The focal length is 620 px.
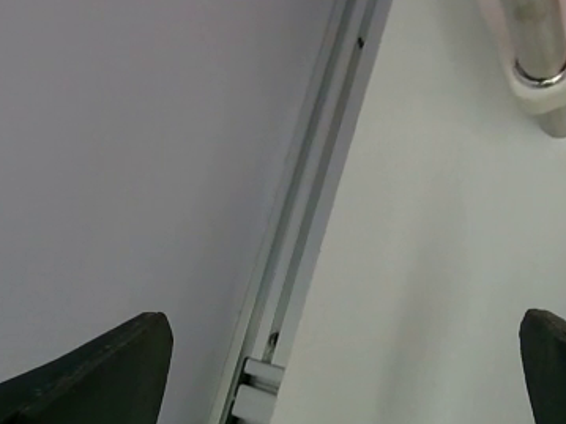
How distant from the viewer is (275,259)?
455 millimetres

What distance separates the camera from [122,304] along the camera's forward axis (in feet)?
1.260

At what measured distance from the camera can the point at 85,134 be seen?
349mm

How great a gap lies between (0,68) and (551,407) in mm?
286

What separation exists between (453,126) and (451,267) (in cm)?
9.3

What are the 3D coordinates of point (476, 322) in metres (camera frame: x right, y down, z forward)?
(0.111, 0.063, 0.342)

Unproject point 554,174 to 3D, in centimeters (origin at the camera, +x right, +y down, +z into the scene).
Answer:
(15.8, -2.2, 34.8)

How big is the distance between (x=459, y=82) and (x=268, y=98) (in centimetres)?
14.7

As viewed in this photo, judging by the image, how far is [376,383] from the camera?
1.180 ft

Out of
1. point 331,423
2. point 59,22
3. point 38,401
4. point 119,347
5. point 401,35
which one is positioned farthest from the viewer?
point 401,35

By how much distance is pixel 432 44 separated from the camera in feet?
1.378

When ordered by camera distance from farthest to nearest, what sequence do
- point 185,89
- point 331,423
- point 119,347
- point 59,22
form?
point 185,89
point 331,423
point 59,22
point 119,347

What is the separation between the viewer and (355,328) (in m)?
0.378

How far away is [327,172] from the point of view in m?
0.439

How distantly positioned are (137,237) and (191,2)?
0.499 ft

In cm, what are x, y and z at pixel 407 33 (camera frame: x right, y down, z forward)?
(8.8, -12.5, 43.3)

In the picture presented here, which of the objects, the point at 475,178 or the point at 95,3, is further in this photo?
the point at 475,178

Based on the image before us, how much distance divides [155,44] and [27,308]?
0.169 meters

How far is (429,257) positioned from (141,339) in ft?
0.875

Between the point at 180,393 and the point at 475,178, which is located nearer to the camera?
the point at 475,178

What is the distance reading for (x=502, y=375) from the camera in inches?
12.77

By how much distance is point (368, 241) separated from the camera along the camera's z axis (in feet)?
1.294

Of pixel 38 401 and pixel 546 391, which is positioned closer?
pixel 38 401
